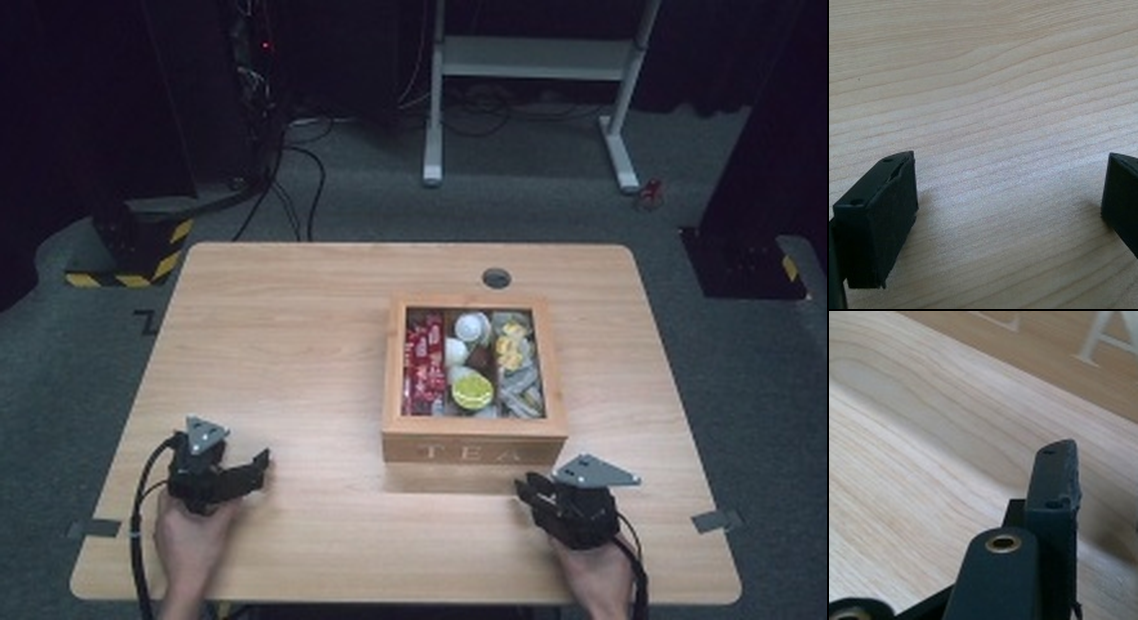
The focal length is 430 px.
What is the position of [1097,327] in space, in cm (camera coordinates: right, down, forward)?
(3.1, -3.7, 11.2)

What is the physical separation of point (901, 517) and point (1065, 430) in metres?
0.06

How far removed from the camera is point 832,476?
0.15 m

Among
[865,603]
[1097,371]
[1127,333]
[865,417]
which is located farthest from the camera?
[865,417]

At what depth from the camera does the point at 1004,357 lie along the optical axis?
0.16m

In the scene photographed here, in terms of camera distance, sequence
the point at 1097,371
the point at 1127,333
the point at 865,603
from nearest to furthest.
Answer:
the point at 865,603, the point at 1127,333, the point at 1097,371

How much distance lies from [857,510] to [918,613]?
0.08m

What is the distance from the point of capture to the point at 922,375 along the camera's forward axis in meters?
0.17

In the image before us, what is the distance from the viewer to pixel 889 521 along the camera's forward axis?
5.43 inches

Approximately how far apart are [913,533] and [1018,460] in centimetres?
3.8

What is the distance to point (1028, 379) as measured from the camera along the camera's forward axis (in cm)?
15.5

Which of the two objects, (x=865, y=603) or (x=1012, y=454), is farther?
(x=1012, y=454)

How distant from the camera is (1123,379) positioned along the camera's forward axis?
120mm

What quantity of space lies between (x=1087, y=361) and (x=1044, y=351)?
18 mm

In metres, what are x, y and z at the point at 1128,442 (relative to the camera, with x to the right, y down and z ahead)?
(0.045, -0.007, 0.129)

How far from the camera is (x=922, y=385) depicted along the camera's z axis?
0.17 meters

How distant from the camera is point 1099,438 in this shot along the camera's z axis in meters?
0.13

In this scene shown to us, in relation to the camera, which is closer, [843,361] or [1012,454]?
[1012,454]

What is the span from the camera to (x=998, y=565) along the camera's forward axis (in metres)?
0.07

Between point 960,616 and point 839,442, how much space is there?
0.12m

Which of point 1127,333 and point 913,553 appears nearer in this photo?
point 1127,333

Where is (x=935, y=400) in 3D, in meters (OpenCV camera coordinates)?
(-0.016, -0.023, 0.161)
